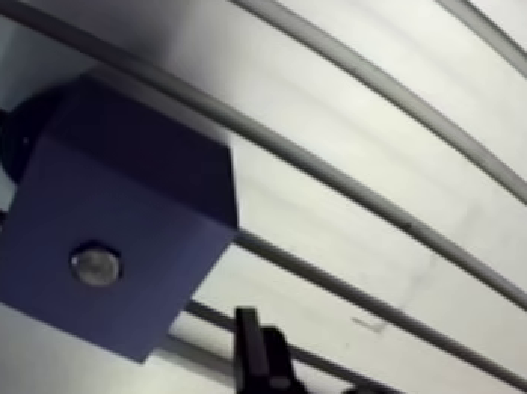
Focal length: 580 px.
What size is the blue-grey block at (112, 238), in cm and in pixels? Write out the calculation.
Physical size ≈ 9.7 cm
Opposite edges: (70, 333), (166, 118)
Apparent size = √((166 - 70)² + (333 - 118)²) = 235 px
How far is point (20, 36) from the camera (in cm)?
22.8
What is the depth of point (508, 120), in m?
0.242
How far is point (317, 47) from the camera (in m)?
0.235
